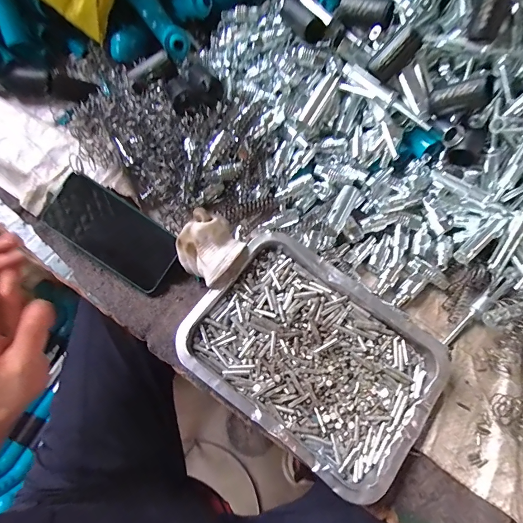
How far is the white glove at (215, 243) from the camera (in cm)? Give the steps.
Endpoints: (226, 219), (188, 273)
True span ≈ 7.4 cm
Span in the image = √((226 - 188)² + (273 - 219)²) = 66 px
Focal length ≈ 350 px
Distance from the camera = focal length × true span / span in the image = 350 × 7.4 / 66 = 39.2 cm
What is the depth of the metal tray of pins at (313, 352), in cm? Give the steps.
Endpoints: (207, 291), (407, 456)
True span ≈ 28.1 cm
Span in the image = √((407 - 207)² + (456 - 291)²) = 259 px
Distance from the camera = focal length × true span / span in the image = 350 × 28.1 / 259 = 38.0 cm
